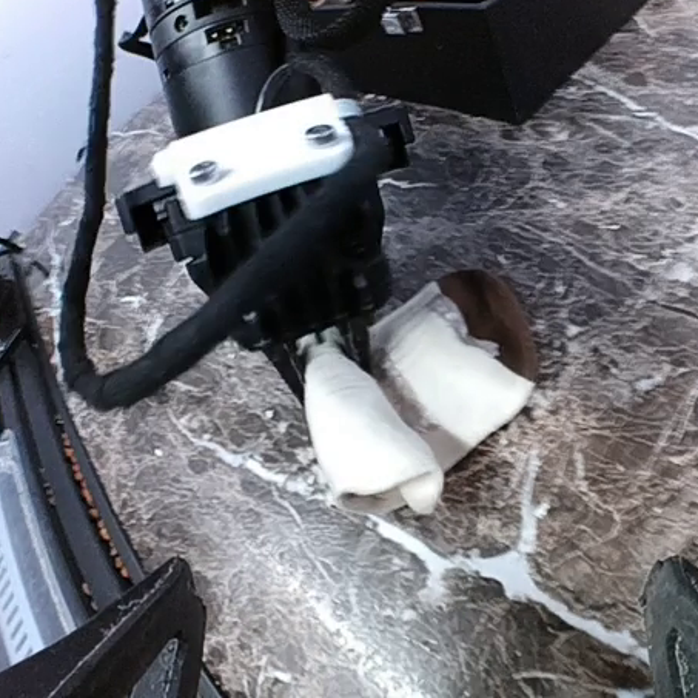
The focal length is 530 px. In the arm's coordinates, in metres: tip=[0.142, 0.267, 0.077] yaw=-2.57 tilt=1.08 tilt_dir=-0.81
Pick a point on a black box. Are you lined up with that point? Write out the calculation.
Black box: at (490, 59)
Going straight down, the gripper lands at: (502, 616)
Error right in the picture ≈ 0.027 m, ignoring height (the point only appears left of the landing spot because of the viewpoint)
Error up in the picture ≈ 0.245 m
Picture right, in the arm's axes = (cos(yaw), sin(yaw)) = (cos(-2.57), sin(-2.57)) = (-0.841, -0.541)
Picture up, in the arm's axes = (-sin(yaw), cos(yaw)) = (0.541, -0.841)
Move = error right × picture right + error up × picture up = 0.027 × (-0.841, -0.541) + 0.245 × (0.541, -0.841) = (0.110, -0.221) m
Goal = tip + move = (0.142, 0.267) + (0.110, -0.221) = (0.252, 0.046) m
Distance to move = √(0.110² + (-0.221)²) = 0.247 m
Lined up (within 0.02 m)? 0.247 ≥ 0.02, so no
